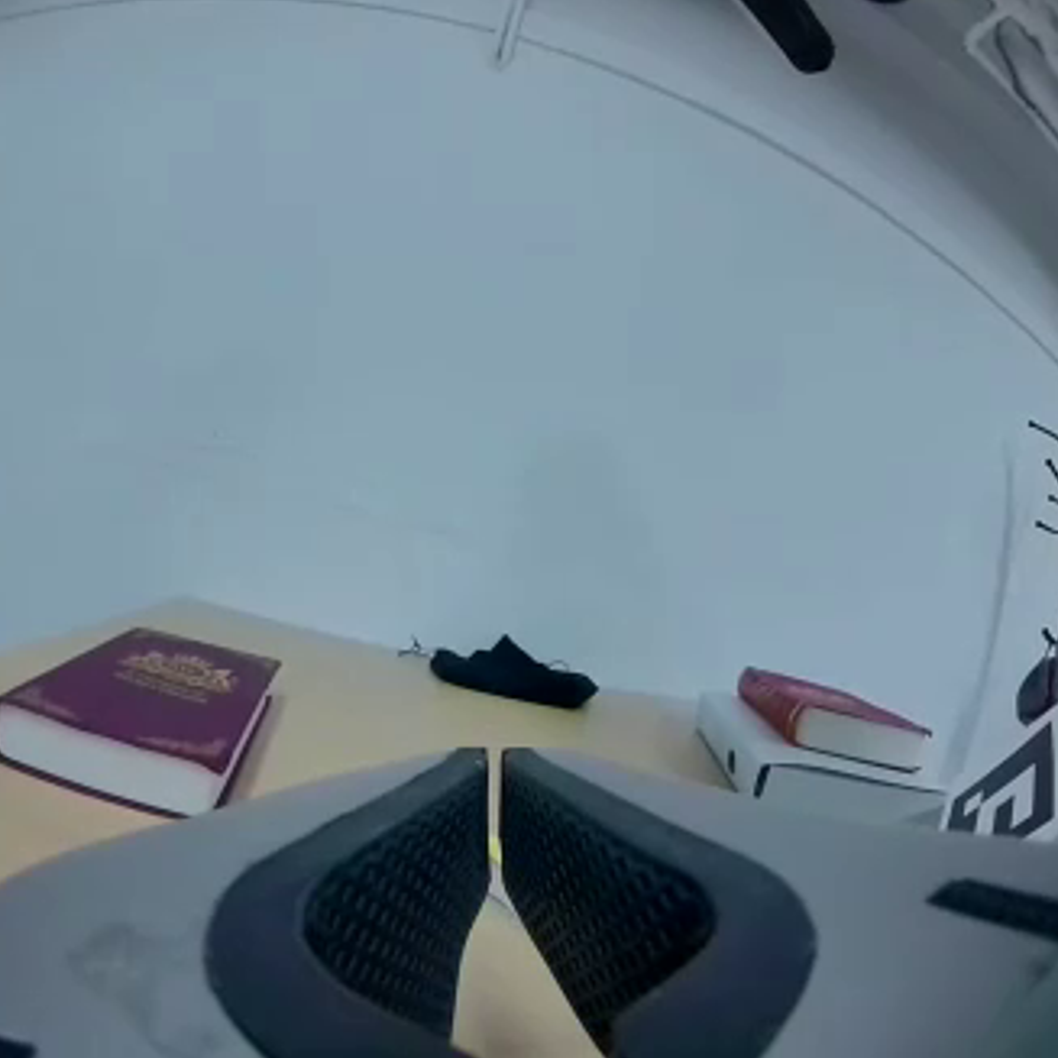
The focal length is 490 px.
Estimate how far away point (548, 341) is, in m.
0.86
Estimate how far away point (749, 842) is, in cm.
6.2
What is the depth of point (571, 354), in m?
0.87
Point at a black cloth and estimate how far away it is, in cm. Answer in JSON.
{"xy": [506, 671], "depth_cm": 73.7}
